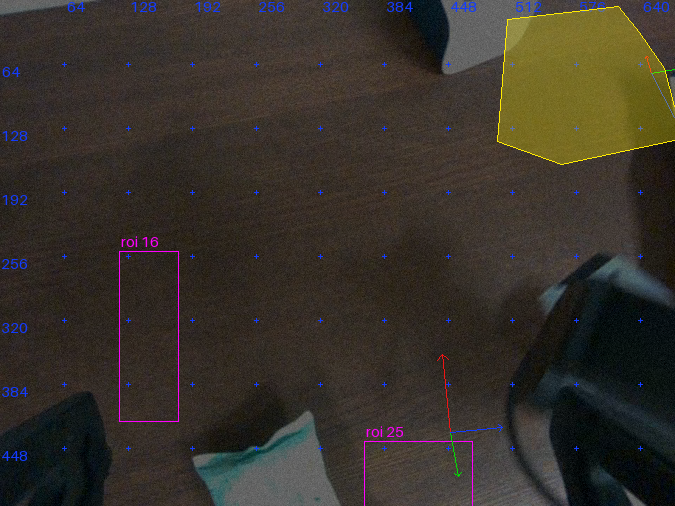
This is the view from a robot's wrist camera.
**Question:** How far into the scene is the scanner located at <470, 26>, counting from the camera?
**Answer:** 374 millimetres.

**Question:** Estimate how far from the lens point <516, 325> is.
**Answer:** 362 millimetres.

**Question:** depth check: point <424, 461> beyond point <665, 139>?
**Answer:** No.

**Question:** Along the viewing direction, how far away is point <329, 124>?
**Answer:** 395 millimetres.

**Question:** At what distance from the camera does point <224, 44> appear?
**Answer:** 407 millimetres.

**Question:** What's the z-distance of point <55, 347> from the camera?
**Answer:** 324 millimetres.

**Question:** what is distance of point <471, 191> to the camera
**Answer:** 391 millimetres.

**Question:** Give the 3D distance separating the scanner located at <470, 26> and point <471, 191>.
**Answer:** 135 millimetres.

